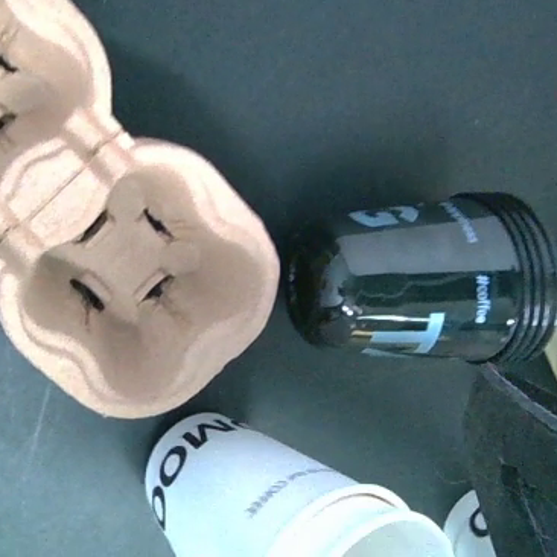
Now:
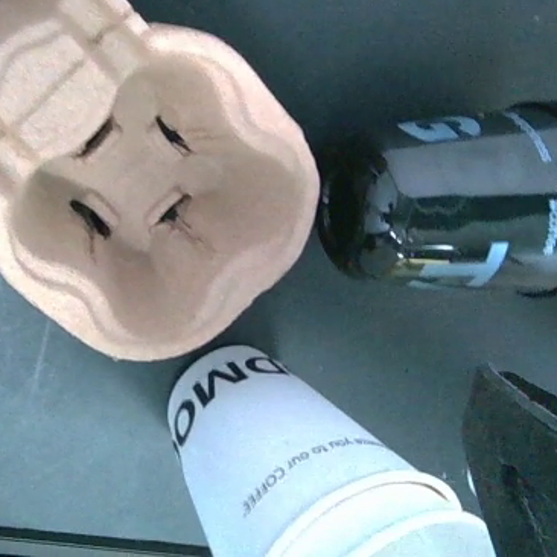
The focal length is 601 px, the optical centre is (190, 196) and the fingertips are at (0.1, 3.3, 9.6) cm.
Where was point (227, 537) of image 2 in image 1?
out of view
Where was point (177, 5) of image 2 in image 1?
[162, 119]
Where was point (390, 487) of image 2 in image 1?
[352, 498]
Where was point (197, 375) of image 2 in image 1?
[178, 433]
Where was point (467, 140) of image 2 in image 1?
[406, 226]
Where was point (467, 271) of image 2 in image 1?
[412, 339]
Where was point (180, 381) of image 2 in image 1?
[159, 443]
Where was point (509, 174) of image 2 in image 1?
[441, 254]
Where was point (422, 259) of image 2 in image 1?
[371, 329]
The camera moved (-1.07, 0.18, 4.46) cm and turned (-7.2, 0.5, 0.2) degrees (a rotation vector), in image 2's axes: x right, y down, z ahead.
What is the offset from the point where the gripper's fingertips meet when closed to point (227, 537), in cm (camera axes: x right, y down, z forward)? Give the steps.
Match in image 1: out of view, so can't triangulate
Estimated depth: about 19.6 cm
Right of the camera: about 1.2 cm
Down from the camera: about 11.3 cm
Offset = (right, down, depth) - fingertips = (1.2, 11.3, 19.6) - (0.1, 3.3, 9.6) = (1.1, 8.0, 10.0) cm
Between the fingers? no
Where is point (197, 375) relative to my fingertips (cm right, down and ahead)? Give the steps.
Match in image 1: (178, 433)
Lens distortion: small, but the parallax is too slight for a reliable depth
Estimated depth: about 26.5 cm
Right of the camera = (x - centre x) * depth / focal length = (197 - 190) * 26.5 / 601 = 0.3 cm
Down from the camera = (y - centre y) * depth / focal length = (375 - 196) * 26.5 / 601 = 7.9 cm
Offset = (right, down, depth) - fingertips = (0.3, 7.9, 26.5) - (0.1, 3.3, 9.6) = (0.2, 4.6, 16.9) cm
Between the fingers? no
